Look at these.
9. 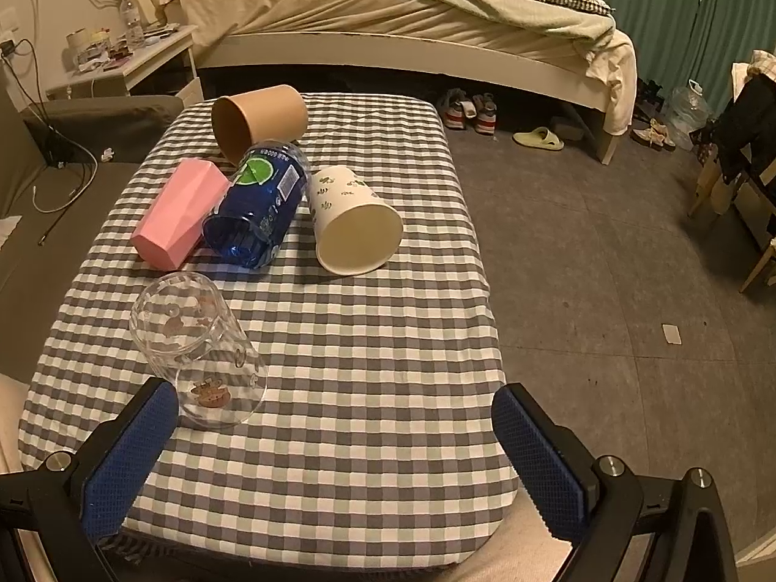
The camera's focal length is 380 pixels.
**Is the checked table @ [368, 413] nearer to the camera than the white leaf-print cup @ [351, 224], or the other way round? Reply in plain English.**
Between the checked table @ [368, 413] and the white leaf-print cup @ [351, 224], the nearer to the camera turns out to be the checked table.

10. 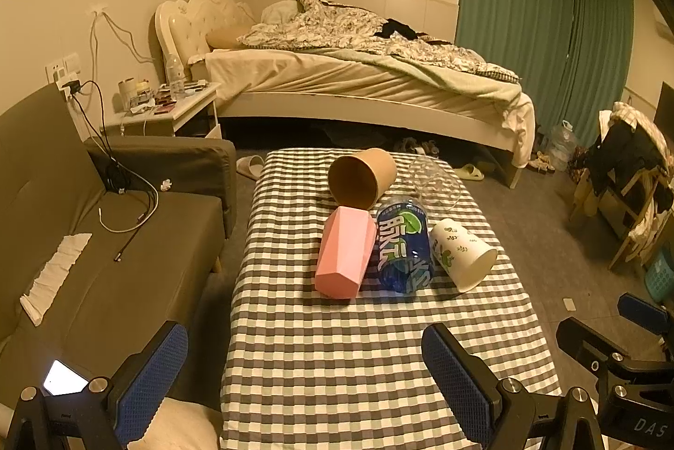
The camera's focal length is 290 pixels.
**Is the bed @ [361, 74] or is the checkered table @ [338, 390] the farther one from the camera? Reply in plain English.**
When the bed @ [361, 74] and the checkered table @ [338, 390] are compared by camera distance, the farther is the bed.

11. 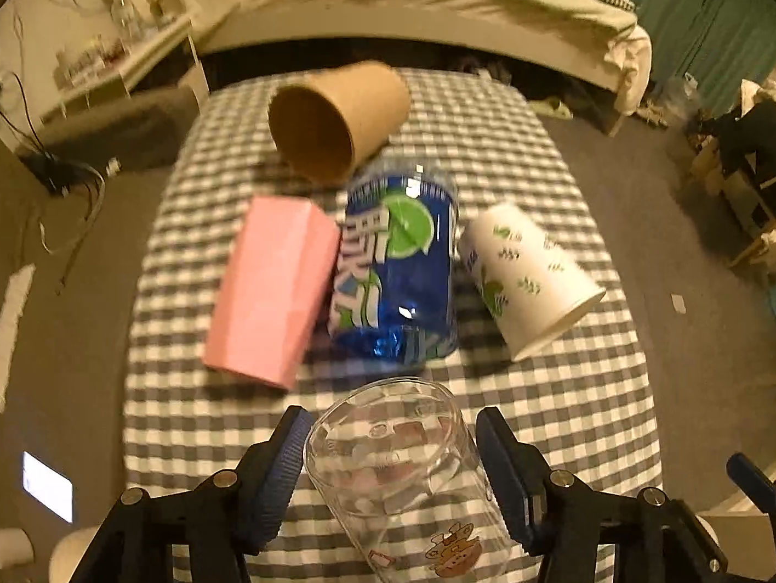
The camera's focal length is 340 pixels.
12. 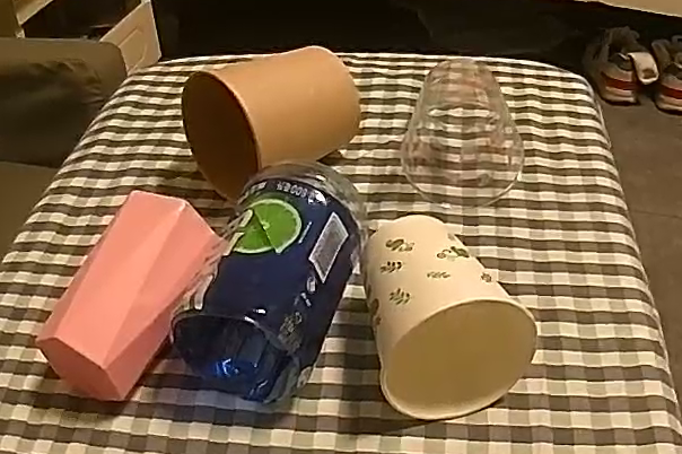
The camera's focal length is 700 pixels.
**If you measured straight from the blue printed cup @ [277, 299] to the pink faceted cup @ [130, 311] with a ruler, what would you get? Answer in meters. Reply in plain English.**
Between the blue printed cup @ [277, 299] and the pink faceted cup @ [130, 311], the distance is 0.07 m.

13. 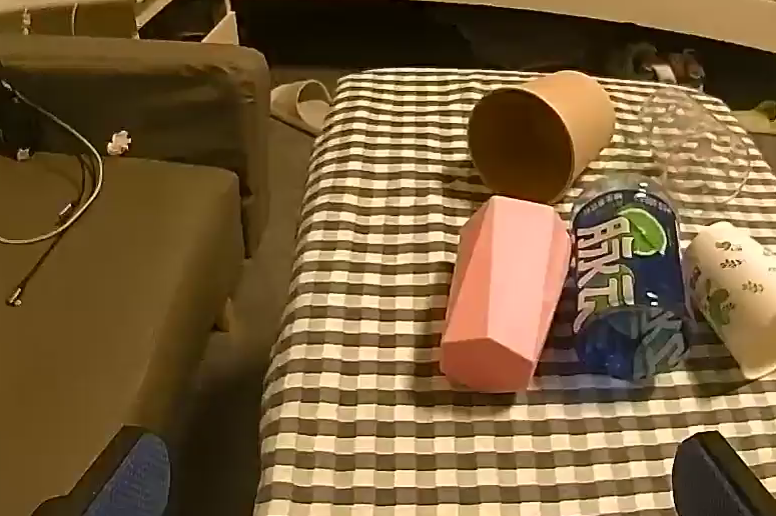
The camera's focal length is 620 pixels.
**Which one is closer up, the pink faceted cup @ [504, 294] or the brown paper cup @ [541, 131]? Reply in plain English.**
Between the pink faceted cup @ [504, 294] and the brown paper cup @ [541, 131], the one that comes first in depth is the pink faceted cup.

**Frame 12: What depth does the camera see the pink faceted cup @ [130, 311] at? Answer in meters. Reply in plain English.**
The z-distance from the camera to the pink faceted cup @ [130, 311] is 0.31 m.

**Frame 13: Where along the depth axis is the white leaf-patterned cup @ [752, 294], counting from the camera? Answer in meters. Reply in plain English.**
The z-distance from the camera to the white leaf-patterned cup @ [752, 294] is 0.31 m.

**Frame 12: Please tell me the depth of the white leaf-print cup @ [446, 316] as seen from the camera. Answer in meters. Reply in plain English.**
The white leaf-print cup @ [446, 316] appears at a camera distance of 0.28 m.

